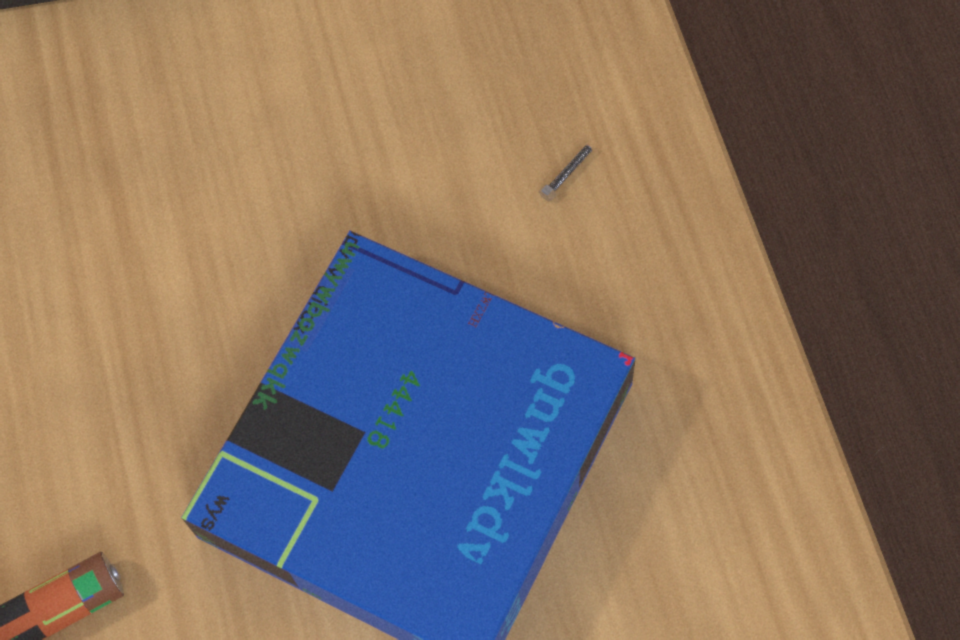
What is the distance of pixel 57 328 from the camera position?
0.49m

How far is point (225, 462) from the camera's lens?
17.60 inches

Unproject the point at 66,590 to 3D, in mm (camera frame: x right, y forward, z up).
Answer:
(-115, 445, -75)

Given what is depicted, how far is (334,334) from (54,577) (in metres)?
0.10

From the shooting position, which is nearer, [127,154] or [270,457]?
[270,457]

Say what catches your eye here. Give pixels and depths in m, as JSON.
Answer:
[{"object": "box", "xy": [412, 448], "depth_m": 0.446}]

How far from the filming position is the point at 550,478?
0.44m

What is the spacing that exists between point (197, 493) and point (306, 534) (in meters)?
0.03

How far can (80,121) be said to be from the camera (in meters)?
0.52

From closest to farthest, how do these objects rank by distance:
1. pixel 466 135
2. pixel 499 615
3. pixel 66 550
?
pixel 499 615 < pixel 66 550 < pixel 466 135

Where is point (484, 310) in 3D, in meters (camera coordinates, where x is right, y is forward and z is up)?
(0.001, 0.461, 0.003)

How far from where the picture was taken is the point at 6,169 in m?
0.51

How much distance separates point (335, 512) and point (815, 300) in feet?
2.70

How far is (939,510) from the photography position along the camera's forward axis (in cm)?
114.2

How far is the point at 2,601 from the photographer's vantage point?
0.46 m

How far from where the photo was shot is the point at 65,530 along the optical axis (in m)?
0.47

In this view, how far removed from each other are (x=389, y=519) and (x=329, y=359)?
51mm

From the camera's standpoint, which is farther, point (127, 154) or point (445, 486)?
point (127, 154)
